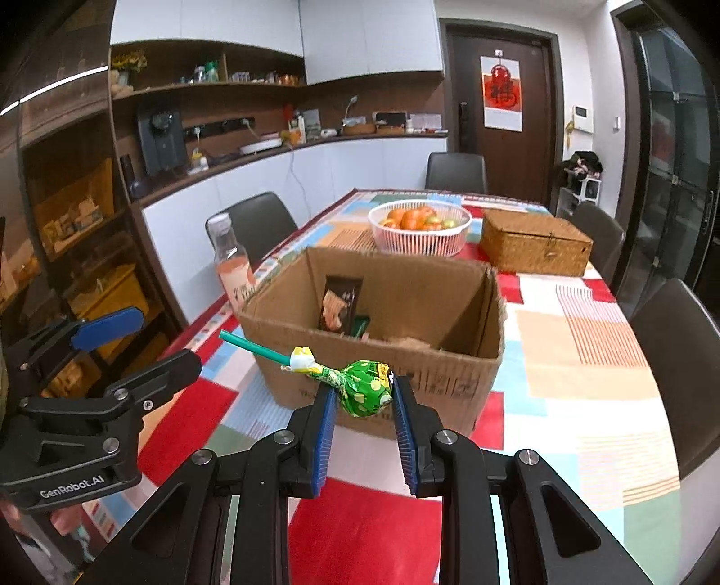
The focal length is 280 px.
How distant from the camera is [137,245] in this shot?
2.670 ft

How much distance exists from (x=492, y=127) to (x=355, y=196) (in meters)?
1.646

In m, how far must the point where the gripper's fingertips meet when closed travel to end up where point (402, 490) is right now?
0.184

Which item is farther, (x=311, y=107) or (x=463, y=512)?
(x=311, y=107)

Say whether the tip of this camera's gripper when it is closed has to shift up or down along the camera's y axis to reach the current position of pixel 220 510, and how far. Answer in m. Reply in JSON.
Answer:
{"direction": "down", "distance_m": 0.020}

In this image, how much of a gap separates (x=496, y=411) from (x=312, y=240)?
626 mm

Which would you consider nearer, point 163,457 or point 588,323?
point 163,457

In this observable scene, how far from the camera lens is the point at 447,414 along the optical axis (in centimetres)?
21.8

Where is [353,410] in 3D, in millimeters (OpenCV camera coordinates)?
(-4, 40, 105)

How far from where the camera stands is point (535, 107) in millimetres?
1503

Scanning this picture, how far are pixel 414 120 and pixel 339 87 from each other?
70.4 centimetres

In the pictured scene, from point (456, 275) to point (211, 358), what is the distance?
39.3cm

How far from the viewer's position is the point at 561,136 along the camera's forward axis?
56.89 inches

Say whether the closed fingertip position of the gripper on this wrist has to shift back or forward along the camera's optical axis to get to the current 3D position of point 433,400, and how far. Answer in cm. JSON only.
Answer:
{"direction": "forward", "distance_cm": 8.1}

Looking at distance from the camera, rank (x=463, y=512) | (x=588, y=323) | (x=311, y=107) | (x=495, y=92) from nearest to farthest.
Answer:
1. (x=463, y=512)
2. (x=588, y=323)
3. (x=495, y=92)
4. (x=311, y=107)

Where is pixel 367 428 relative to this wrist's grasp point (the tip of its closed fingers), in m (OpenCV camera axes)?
(0.002, 0.091, 0.153)

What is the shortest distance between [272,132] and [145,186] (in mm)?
1360

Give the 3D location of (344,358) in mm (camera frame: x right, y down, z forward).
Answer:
(-15, 38, 215)

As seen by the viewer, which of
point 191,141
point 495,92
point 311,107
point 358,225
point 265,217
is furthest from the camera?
point 311,107

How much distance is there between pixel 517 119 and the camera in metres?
1.635

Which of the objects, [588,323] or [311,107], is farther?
[311,107]

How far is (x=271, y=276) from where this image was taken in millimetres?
289

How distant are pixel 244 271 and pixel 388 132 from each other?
73.08 inches

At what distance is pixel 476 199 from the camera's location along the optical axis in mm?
1008

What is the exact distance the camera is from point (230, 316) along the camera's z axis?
49.7 cm

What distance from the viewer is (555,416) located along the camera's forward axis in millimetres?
269

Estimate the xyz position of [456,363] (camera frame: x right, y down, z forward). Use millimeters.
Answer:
(62, 36, 178)
